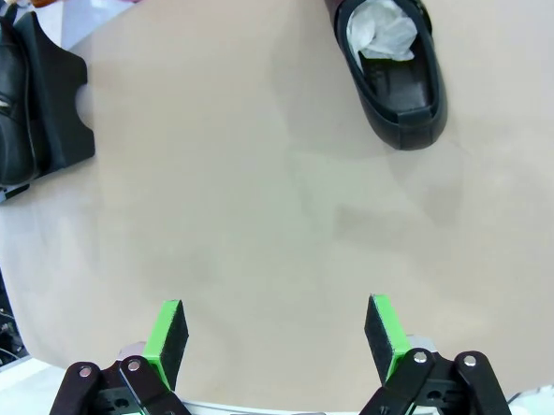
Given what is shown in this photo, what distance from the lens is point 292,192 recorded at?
35.7cm

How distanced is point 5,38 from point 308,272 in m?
0.52

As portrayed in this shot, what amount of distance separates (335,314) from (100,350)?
0.42 m

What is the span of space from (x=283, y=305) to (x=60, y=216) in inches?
16.15

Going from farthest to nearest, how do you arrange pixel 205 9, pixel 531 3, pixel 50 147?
pixel 50 147
pixel 205 9
pixel 531 3

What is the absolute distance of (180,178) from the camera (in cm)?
40.4

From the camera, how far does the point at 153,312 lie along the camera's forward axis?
44.7 centimetres

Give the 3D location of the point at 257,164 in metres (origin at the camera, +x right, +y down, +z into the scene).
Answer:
(-0.021, -0.046, 0.367)

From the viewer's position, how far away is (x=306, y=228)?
14.03 inches

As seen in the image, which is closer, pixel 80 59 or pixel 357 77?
pixel 357 77

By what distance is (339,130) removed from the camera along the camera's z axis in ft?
1.09

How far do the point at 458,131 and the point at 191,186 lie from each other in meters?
0.30

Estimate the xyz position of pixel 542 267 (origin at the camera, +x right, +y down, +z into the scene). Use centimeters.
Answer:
(27.6, 6.2, 27.2)

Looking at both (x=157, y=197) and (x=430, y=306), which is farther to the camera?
(x=157, y=197)

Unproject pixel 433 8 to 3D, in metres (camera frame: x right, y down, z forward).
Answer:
(0.162, -0.205, 0.283)

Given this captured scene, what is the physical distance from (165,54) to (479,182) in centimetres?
39.7

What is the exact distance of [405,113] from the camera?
22.2 centimetres

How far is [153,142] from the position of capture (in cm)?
41.3

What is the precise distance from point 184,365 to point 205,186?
26.1 centimetres

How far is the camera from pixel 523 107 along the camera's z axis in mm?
265

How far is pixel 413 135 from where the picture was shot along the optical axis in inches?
9.43

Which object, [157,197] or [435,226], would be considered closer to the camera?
[435,226]

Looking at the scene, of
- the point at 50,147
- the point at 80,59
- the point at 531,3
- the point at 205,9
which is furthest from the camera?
the point at 80,59
